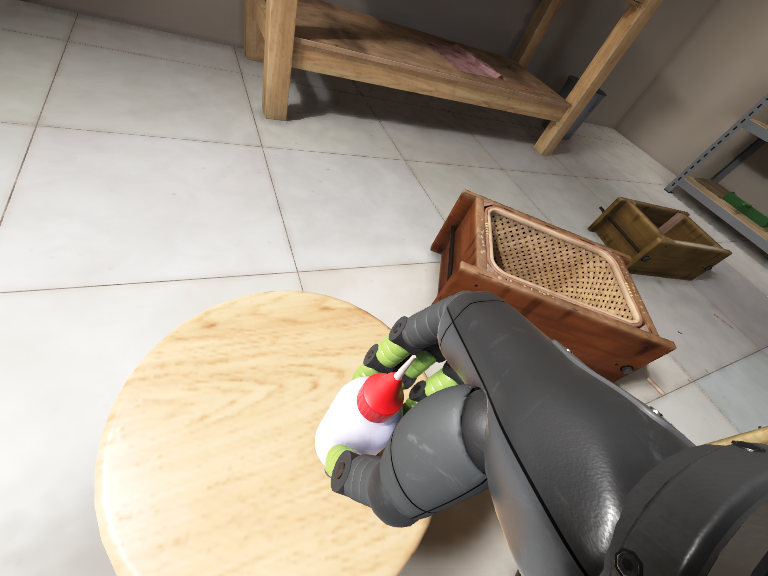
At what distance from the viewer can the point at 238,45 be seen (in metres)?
1.402

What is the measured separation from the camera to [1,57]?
2.936ft

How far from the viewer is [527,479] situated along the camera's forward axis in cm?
6.9

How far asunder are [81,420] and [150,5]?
1494 millimetres

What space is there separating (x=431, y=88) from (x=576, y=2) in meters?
1.227

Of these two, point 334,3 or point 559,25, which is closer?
point 334,3

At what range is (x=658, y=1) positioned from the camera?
1.283m

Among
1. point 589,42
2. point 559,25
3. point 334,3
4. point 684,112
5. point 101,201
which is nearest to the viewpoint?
point 101,201

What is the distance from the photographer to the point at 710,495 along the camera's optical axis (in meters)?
0.050

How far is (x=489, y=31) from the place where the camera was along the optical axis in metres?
1.720

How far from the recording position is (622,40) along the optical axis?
1.363 metres

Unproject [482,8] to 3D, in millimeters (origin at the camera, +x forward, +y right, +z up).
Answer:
(1622, 477, 1354)

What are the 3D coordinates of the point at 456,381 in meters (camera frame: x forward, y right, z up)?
(0.186, 0.040, -0.052)

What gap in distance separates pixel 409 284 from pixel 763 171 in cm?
252.8

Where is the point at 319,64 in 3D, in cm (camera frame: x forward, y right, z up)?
(106.5, -20.5, 71.1)

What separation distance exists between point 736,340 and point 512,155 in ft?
3.631

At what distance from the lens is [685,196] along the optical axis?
2.074 metres

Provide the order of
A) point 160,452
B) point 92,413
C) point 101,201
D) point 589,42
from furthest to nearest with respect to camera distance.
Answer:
point 589,42, point 101,201, point 92,413, point 160,452

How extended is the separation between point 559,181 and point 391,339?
5.609 feet

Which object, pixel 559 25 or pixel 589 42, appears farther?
pixel 589 42

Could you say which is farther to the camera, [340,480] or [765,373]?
[765,373]

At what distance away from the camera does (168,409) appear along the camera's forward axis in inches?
9.52

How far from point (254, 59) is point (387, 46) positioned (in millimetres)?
567
